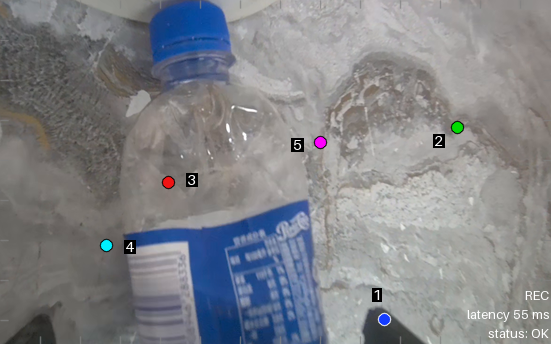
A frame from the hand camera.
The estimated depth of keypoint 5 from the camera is 17.8 cm.
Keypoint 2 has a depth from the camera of 25.5 cm.
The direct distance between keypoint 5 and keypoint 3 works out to 9.8 cm.
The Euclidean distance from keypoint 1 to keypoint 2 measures 19.7 cm.
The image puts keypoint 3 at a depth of 10.2 cm.
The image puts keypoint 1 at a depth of 9.7 cm.
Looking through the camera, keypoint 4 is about 11.1 cm away.
